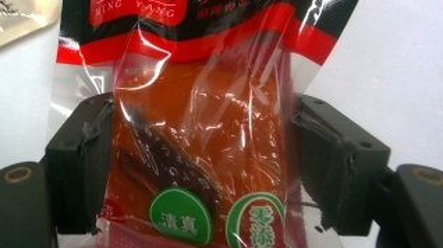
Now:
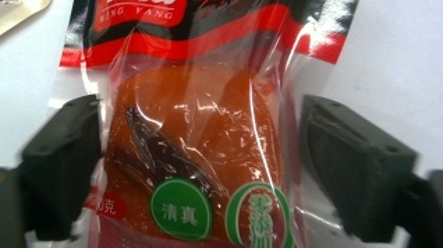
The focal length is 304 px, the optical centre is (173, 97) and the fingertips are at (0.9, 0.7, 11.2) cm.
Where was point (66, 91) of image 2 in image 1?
[66, 89]
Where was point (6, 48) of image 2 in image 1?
[11, 54]
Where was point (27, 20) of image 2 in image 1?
[35, 32]
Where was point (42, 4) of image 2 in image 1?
[50, 20]
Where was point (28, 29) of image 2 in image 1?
[34, 40]
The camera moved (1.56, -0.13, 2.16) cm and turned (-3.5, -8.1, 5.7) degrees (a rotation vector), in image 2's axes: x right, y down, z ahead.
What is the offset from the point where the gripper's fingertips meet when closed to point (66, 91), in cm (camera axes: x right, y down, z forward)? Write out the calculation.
Same point in image 1: (66, 89)
Lens distortion: small
Corrected for the turn = (66, 89) rotated by (3.5, 8.1, -5.7) degrees = (111, 79)
Parallax in x = 111 − 66 = 45 px
Pixels from centre = 111 − 173 = -62 px
Depth = (focal length × move right − pixels from centre × move ahead) ÷ parallax = (304 × 1.56 − (-62) × 2.16) ÷ 45 = (474.24 − (-133.92)) ÷ 45 = 608.16 ÷ 45 = 13.5 cm
Right of the camera = (x − centre x) × depth ÷ focal length = (66 − 173) × 13.5 ÷ 304 = -4.8 cm
Down from the camera = (y − centre y) × depth ÷ focal length = (91 − 97) × 13.5 ÷ 304 = -0.3 cm
Offset = (right, down, depth) − fingertips = (-4.8, -0.3, 13.5) − (0.9, 0.7, 11.2) = (-5.7, -1.0, 2.3) cm
Would closing now pinch that exact spot? no
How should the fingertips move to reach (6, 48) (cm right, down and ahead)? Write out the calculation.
Same point in image 1: (11, 54)
Lens distortion: small
Corrected for the turn = (11, 54) rotated by (3.5, 8.1, -5.7) degrees = (57, 52)
Parallax in x = 57 − 6 = 51 px
Pixels from centre = 57 − 173 = -116 px
Depth = (focal length × move right − pixels from centre × move ahead) ÷ parallax = (304 × 1.56 − (-116) × 2.16) ÷ 51 = (474.24 − (-250.56)) ÷ 51 = 724.8 ÷ 51 = 14.2 cm
Right of the camera = (x − centre x) × depth ÷ focal length = (6 − 173) × 14.2 ÷ 304 = -7.8 cm
Down from the camera = (y − centre y) × depth ÷ focal length = (48 − 97) × 14.2 ÷ 304 = -2.3 cm
Offset = (right, down, depth) − fingertips = (-7.8, -2.3, 14.2) − (0.9, 0.7, 11.2) = (-8.7, -3.0, 3.0) cm
Would closing now pinch that exact spot? no
